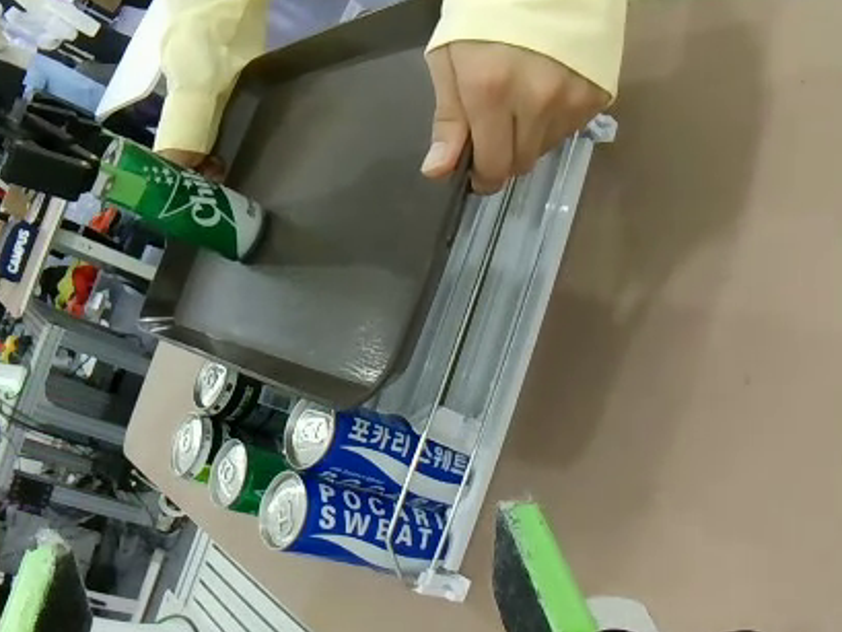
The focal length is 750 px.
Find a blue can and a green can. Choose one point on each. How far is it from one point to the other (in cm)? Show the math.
Blue can: at (361, 447), depth ≈ 46.7 cm
Green can: at (246, 468), depth ≈ 52.5 cm
Gap in the image plane ≈ 8.4 cm
Depth gap = 52.5 − 46.7 = 5.8 cm
Distance = √(gap in the image plane² + depth gap²) = √(8.4² + 5.8²) = 10.2 cm
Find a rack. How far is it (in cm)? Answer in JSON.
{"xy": [460, 381], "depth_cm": 57.8}
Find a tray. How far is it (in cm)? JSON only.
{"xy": [324, 138], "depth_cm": 60.4}
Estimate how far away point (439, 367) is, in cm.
60.0
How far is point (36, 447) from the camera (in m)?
2.782
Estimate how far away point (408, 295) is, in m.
0.452
